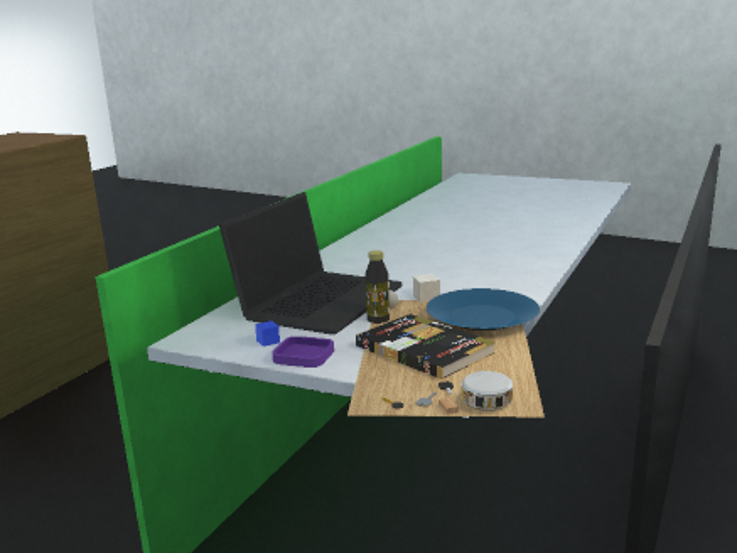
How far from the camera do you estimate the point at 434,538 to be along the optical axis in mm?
1909

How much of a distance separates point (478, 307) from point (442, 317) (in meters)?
0.110

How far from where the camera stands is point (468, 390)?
127.2cm

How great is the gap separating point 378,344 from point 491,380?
0.272 metres

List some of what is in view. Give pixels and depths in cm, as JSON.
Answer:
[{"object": "laptop", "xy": [289, 270], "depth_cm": 183.8}, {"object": "plate", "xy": [483, 309], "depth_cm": 169.5}, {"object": "book", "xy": [425, 346], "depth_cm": 146.9}, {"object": "can", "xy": [486, 390], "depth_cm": 126.1}]

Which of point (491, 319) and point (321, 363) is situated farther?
point (491, 319)

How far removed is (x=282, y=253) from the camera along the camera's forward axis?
182.0 cm

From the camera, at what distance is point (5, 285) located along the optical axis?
258.0 cm

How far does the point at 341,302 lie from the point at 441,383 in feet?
1.466

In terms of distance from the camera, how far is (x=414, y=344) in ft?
4.851

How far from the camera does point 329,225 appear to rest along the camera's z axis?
93.76 inches

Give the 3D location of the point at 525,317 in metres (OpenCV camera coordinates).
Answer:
(0.325, 0.086, 1.615)

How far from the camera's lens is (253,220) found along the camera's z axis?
1.738 m

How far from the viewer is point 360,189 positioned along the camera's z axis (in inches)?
100.18

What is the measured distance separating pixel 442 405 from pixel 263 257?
0.651 meters

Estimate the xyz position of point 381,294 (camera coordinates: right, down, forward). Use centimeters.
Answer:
(2.8, 3.7, 163.2)

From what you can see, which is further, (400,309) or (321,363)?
(400,309)
